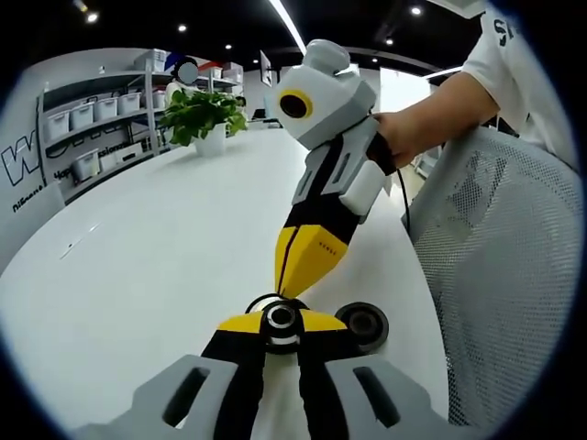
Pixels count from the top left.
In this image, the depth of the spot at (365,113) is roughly 115 millimetres.
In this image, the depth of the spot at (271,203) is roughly 313 millimetres.
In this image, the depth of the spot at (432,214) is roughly 211 millimetres.
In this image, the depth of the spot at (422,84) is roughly 3627 millimetres.
